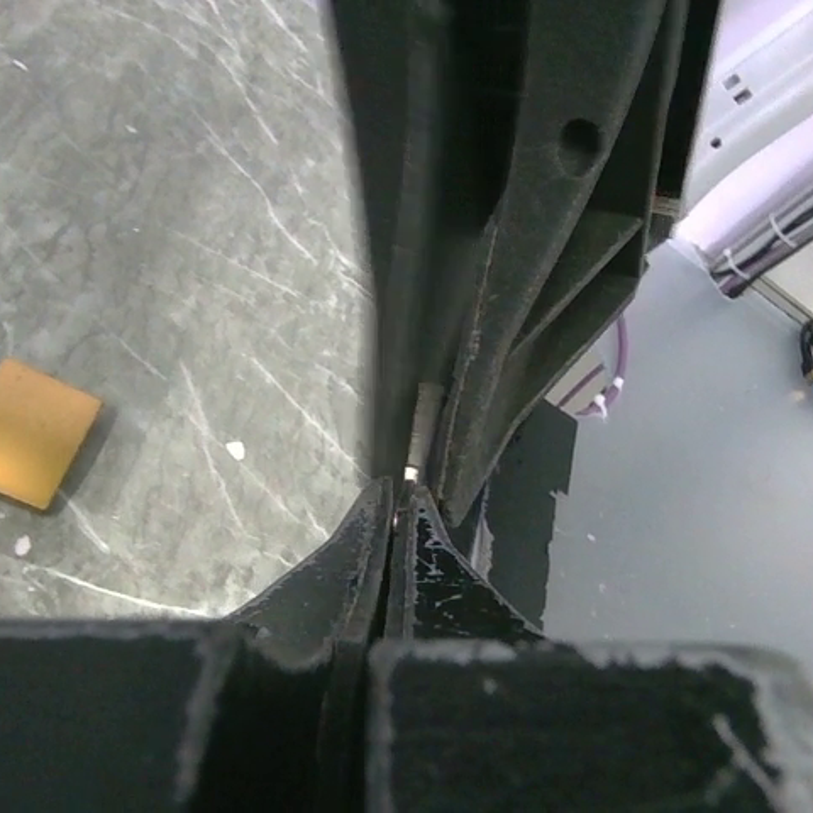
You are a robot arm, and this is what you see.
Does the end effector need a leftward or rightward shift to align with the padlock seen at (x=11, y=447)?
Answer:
Left, no doubt.
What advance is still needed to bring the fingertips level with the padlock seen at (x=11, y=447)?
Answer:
0.093 meters from the fingertips.
